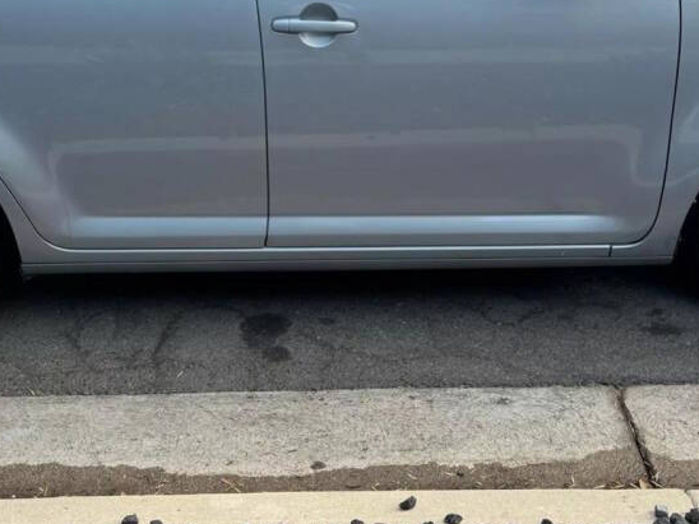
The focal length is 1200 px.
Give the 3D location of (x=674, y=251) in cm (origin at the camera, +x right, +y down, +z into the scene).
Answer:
(105, -4, 393)

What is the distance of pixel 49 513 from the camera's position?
298 centimetres

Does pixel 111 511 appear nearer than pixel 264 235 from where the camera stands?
Yes

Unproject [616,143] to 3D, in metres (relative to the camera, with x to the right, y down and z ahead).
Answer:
(0.82, -0.37, 3.69)

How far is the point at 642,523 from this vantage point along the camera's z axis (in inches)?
115

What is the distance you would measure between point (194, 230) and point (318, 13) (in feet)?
2.62

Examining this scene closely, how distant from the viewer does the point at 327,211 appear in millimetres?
3786

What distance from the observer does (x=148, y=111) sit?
11.8 ft

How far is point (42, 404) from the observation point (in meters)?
3.60

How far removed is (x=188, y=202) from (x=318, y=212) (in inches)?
16.2

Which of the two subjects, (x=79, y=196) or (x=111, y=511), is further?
(x=79, y=196)

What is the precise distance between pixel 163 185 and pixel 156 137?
17 centimetres

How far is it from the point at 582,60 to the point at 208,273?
64.4 inches

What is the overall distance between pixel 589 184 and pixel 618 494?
1.08 meters

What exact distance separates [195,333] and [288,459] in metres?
0.89

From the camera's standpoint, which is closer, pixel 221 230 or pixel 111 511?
pixel 111 511

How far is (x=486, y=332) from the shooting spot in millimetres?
4031

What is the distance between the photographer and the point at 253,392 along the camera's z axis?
3671 mm

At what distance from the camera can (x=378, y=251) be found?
3.85 m

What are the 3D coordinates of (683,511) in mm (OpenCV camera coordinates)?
(798, 594, 2963)

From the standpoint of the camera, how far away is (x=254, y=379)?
148 inches
